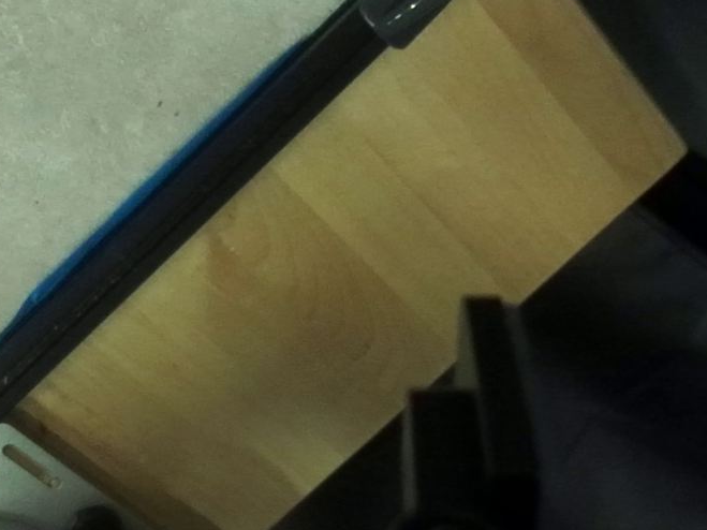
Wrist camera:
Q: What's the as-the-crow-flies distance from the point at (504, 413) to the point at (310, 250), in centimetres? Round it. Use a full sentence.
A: The segment joining the point at (504, 413) and the point at (310, 250) has a length of 37 cm.
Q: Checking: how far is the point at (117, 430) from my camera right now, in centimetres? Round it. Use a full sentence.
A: In this image, the depth of the point at (117, 430) is roughly 50 cm.
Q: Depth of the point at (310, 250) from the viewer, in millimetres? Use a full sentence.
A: The point at (310, 250) sits 491 mm from the camera.
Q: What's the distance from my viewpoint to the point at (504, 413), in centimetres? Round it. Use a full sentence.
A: In this image, the depth of the point at (504, 413) is roughly 12 cm.
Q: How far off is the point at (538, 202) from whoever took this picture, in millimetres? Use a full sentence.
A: The point at (538, 202) is at a depth of 507 mm.
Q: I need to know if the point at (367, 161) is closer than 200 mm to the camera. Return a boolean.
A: false
